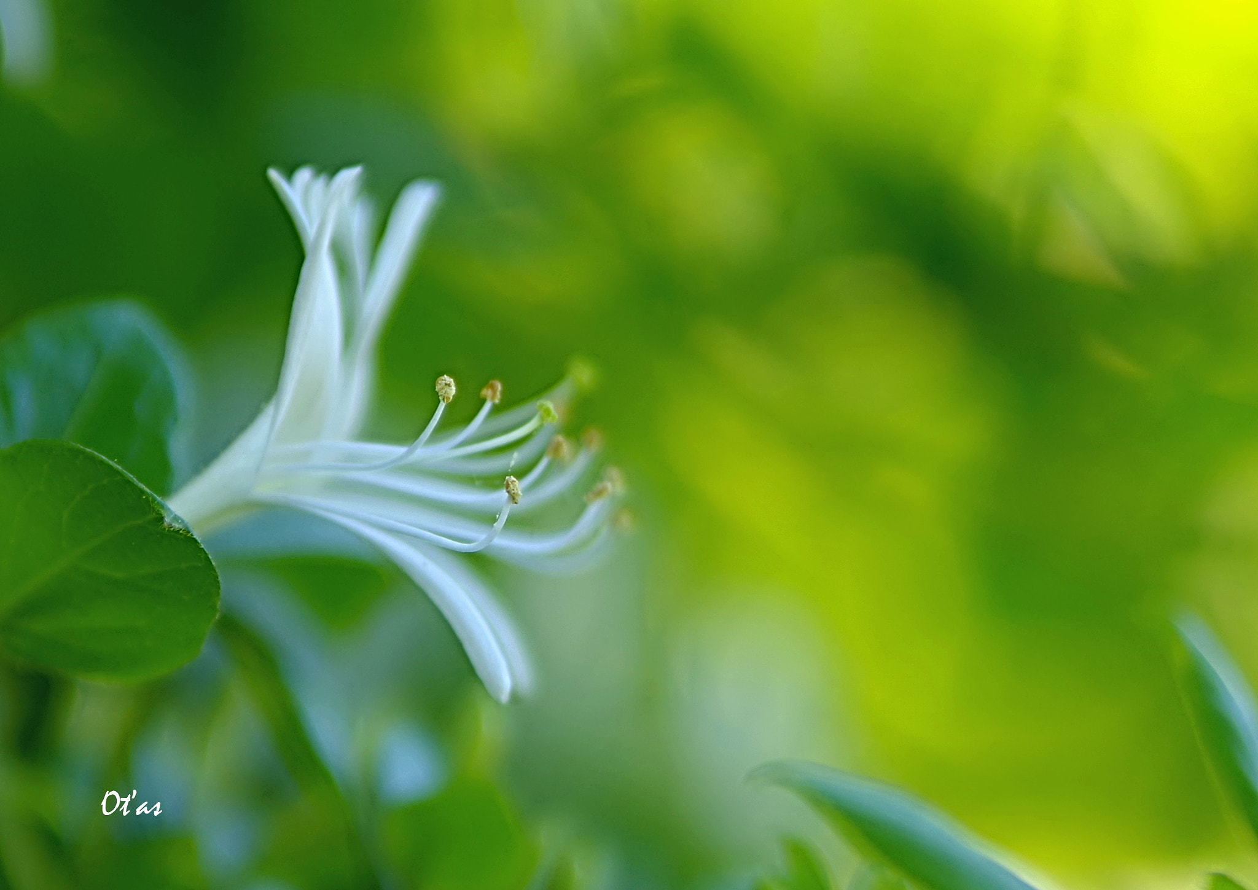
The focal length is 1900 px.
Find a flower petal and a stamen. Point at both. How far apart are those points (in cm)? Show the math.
Flower petal: pixel (313, 337), depth ≈ 11.2 cm
Stamen: pixel (394, 524), depth ≈ 11.2 cm
Offset across the image ≈ 1.2 cm
Depth offset = 11.2 - 11.2 = 0.0 cm
Straight-line distance = √(offset across the image² + depth offset²) = √(1.2² + 0.0²) = 1.2 cm
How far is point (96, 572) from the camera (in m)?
0.101
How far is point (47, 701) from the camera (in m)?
0.116
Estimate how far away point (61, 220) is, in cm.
15.7
